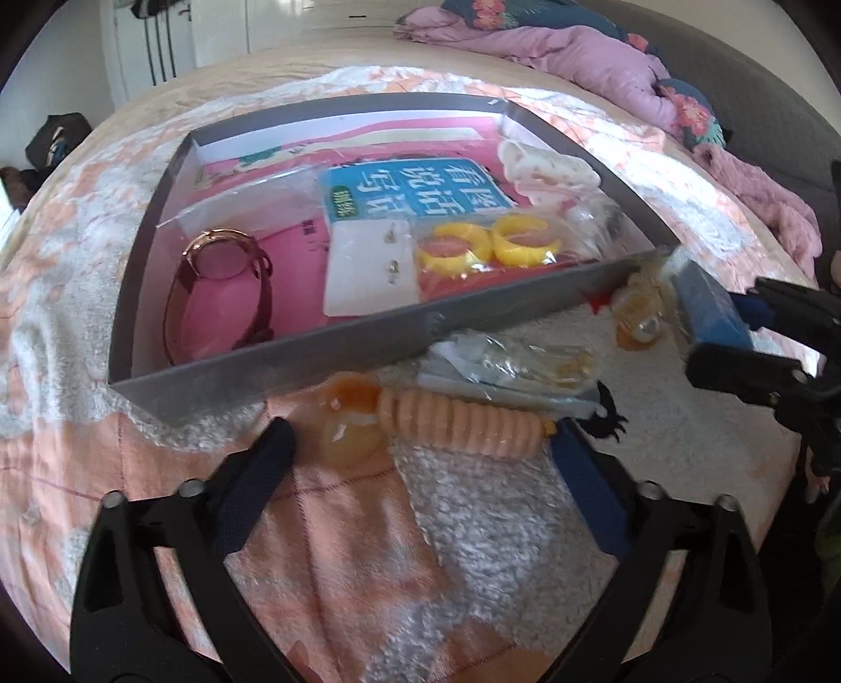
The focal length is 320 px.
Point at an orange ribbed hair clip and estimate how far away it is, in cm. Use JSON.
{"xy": [447, 422], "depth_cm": 10.0}
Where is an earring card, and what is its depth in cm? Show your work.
Location: (366, 273)
Endpoints: (326, 269), (415, 265)
Size in the image = sqrt((415 - 326)^2 + (269 - 265)^2) = 89 px
Real size: about 4.0 cm
Depth = focal length * real size / size in the image = 320 * 4.0 / 89 = 14.4 cm
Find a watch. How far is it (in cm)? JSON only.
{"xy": [221, 259], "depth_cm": 12.7}
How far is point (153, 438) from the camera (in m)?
0.09
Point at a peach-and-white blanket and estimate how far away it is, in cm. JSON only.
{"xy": [368, 551], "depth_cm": 8.4}
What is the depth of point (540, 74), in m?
0.73
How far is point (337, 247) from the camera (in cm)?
14.7
